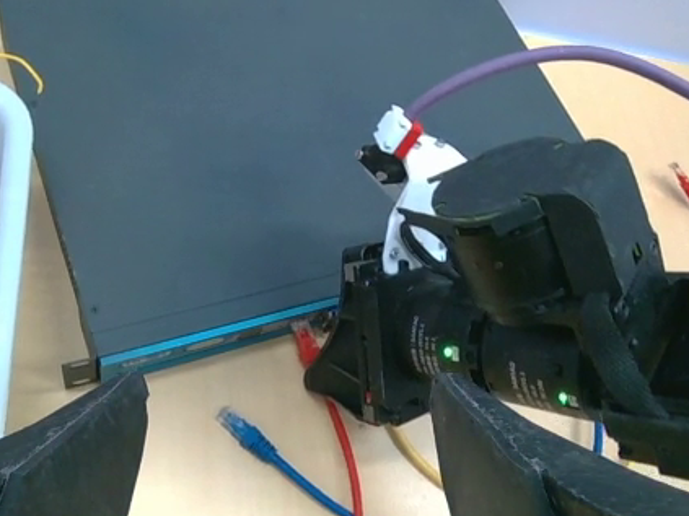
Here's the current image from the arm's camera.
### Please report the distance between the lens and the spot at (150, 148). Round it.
Around 42 centimeters.

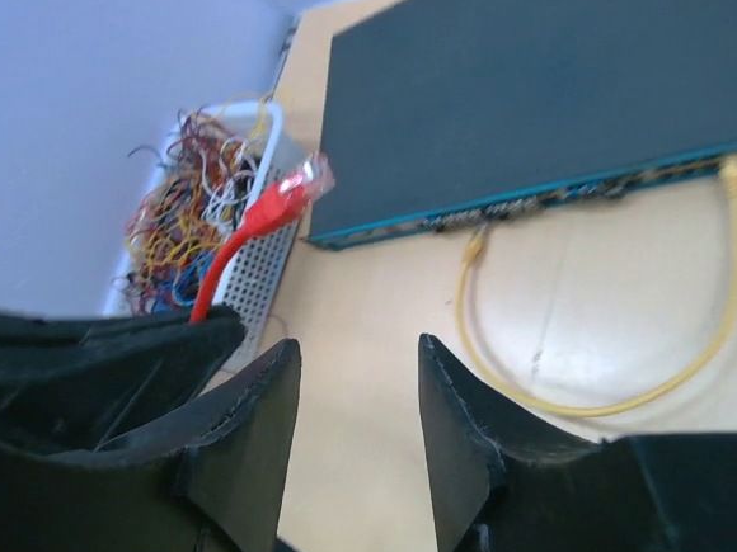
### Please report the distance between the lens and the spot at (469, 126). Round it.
Around 48 centimeters.

